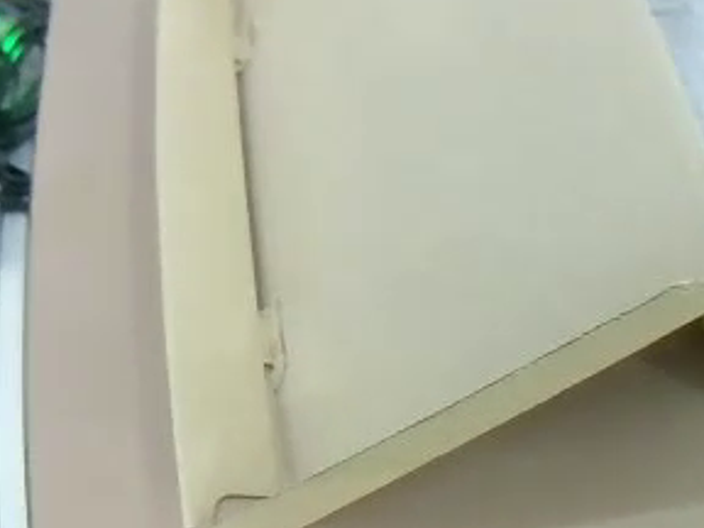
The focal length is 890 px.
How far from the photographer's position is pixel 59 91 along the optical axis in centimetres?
51.2

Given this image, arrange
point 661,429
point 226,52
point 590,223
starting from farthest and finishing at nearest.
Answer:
point 226,52, point 661,429, point 590,223

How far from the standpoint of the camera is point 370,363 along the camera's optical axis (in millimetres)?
316

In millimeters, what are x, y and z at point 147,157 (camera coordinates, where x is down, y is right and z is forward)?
(-57, -108, 458)

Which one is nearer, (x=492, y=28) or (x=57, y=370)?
(x=492, y=28)

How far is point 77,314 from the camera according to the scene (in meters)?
0.430

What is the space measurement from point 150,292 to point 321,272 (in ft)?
0.354

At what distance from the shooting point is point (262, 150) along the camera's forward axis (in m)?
0.416

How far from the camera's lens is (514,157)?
266 millimetres

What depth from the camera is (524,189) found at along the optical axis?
10.24 inches

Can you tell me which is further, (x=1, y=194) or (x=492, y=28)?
(x=1, y=194)

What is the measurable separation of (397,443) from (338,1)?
0.705 feet

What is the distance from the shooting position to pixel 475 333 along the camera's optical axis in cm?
26.9

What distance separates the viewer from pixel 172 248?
0.374 metres

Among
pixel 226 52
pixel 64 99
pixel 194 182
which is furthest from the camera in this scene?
pixel 64 99

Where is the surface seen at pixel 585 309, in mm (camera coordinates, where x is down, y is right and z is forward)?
(12, 62, 232)

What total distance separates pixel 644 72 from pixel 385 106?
120mm

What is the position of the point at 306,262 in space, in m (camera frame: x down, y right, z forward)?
(-0.001, -0.019, 0.365)

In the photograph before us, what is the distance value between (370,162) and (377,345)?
70 millimetres

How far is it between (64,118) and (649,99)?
0.368 metres

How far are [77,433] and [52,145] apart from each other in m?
0.179

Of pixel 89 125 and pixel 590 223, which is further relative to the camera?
pixel 89 125

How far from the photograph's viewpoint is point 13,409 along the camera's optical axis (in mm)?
579
